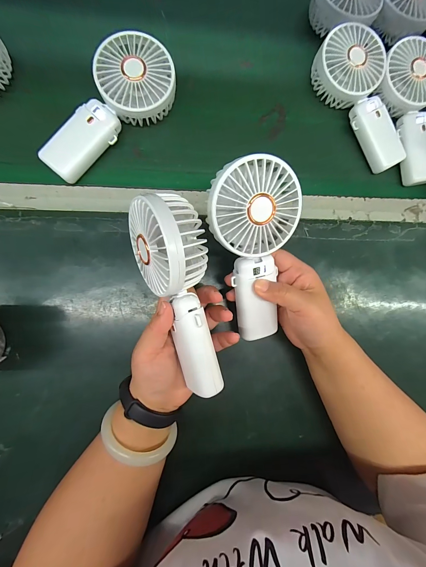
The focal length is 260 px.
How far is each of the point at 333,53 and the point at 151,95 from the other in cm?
23.2

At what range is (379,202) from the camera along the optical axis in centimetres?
36.8

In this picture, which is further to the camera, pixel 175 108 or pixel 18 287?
pixel 175 108

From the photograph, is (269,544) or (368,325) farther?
(368,325)

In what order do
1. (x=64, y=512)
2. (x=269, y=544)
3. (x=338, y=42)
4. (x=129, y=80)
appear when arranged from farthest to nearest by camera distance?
1. (x=338, y=42)
2. (x=129, y=80)
3. (x=64, y=512)
4. (x=269, y=544)

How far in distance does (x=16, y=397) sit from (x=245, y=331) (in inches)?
10.27

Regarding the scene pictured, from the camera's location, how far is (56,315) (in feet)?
0.988

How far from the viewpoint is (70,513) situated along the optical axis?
0.794 feet

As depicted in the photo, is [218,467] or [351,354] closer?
[351,354]

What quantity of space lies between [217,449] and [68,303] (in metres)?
0.250

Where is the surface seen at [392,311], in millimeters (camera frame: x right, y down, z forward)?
(243, 37, 355)

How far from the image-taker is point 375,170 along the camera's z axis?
1.196 feet

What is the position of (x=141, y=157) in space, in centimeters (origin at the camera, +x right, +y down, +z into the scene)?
(-8.9, -15.8, 32.8)

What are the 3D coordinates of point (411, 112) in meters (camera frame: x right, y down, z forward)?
(0.271, -0.234, 0.359)

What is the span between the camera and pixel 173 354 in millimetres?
253

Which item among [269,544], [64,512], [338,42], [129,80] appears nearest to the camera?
[269,544]

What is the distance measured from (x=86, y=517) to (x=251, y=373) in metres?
0.211

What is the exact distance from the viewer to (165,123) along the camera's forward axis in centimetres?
33.6

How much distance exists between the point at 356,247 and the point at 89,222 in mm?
337

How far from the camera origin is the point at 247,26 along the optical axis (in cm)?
36.5

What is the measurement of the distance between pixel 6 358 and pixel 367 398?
0.389 meters

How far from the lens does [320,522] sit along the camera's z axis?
20.3 centimetres

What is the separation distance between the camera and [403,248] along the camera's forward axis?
0.360 metres
